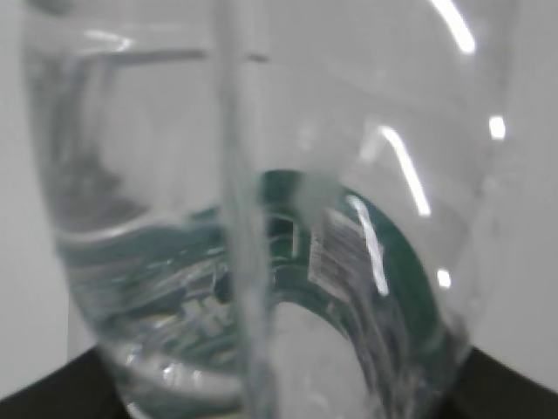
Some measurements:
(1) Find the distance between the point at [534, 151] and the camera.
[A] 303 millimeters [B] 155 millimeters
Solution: [A] 303 millimeters
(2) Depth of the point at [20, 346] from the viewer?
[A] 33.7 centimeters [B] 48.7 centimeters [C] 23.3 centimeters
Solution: [A] 33.7 centimeters
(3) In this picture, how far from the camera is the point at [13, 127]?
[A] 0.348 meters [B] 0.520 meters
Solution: [A] 0.348 meters
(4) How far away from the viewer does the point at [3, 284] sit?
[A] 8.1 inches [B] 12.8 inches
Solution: [B] 12.8 inches
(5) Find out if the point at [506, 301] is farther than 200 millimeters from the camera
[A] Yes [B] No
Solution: [A] Yes
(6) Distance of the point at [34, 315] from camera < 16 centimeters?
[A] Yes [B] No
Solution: [B] No
